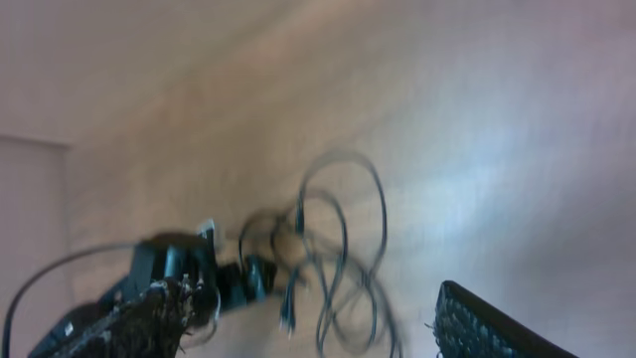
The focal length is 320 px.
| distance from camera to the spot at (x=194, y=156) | 69.4 cm |
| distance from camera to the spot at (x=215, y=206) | 65.2 cm |
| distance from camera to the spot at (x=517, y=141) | 39.4 cm |
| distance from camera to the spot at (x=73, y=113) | 79.7 cm |
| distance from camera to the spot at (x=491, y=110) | 41.1 cm |
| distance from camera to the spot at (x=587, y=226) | 35.5 cm |
